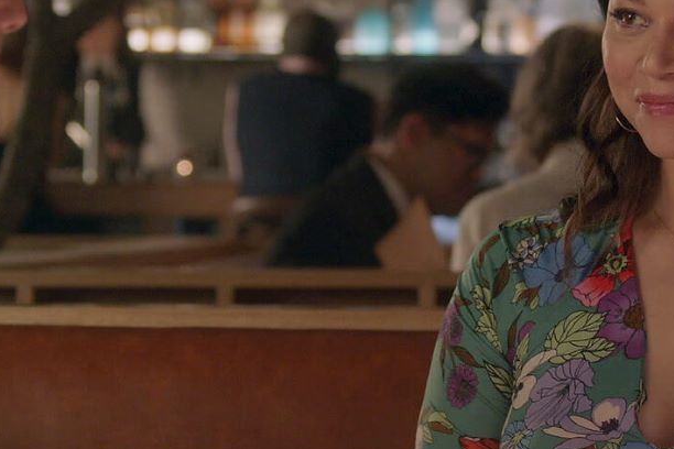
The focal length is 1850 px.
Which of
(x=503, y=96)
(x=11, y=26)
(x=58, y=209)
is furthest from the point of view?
(x=58, y=209)

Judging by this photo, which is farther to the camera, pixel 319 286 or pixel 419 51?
pixel 419 51

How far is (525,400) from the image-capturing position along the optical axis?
1992 mm

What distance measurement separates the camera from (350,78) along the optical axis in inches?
288

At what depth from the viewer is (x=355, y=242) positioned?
3684 mm

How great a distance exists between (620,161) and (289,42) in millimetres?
3834

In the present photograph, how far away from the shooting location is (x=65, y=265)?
3483mm

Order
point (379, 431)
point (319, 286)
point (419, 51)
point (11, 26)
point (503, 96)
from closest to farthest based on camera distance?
point (11, 26)
point (379, 431)
point (319, 286)
point (503, 96)
point (419, 51)

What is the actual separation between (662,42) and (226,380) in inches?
29.4

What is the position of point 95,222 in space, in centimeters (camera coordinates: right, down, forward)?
(-80, -1, 609)

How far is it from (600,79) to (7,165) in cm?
155

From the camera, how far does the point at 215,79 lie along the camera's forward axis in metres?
7.46

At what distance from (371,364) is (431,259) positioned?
1278 mm

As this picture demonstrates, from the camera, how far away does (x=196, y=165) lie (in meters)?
7.16

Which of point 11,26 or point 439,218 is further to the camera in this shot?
point 439,218

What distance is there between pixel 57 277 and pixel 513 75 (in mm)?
4348

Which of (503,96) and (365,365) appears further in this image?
(503,96)

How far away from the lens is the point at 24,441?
2.40 meters

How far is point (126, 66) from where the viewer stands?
6439 mm

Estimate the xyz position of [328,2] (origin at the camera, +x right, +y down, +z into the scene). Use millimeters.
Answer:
(-33, -882, 7353)

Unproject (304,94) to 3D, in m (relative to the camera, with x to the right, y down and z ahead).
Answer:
(-0.10, -0.41, 5.83)

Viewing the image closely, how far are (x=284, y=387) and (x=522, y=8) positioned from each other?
480cm

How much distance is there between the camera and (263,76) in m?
5.93
